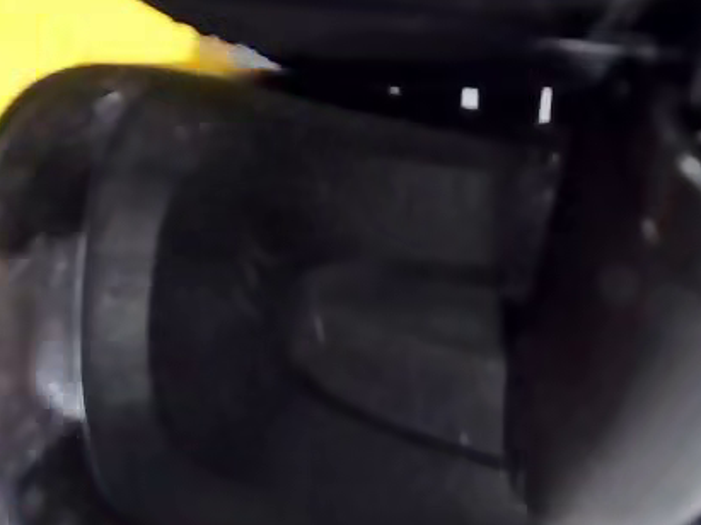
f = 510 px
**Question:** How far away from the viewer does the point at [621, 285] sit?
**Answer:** approximately 2.0 inches

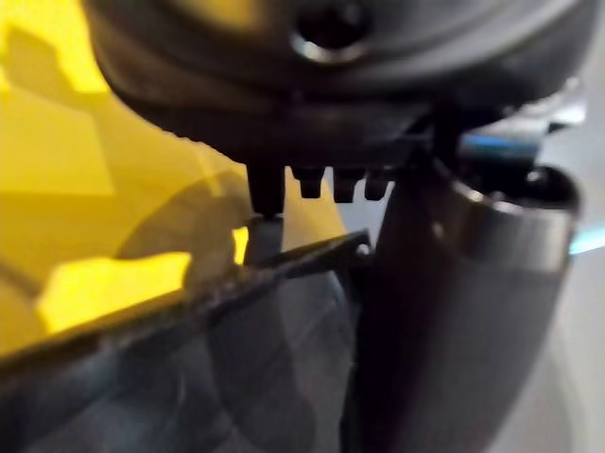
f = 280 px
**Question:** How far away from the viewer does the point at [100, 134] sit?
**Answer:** approximately 3.2 inches

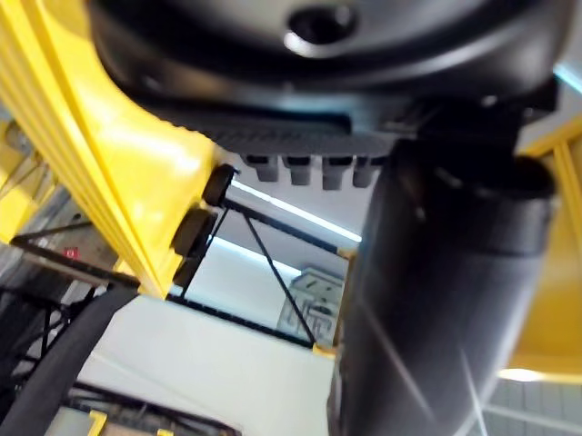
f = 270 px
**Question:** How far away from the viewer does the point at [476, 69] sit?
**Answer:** approximately 1.7 inches

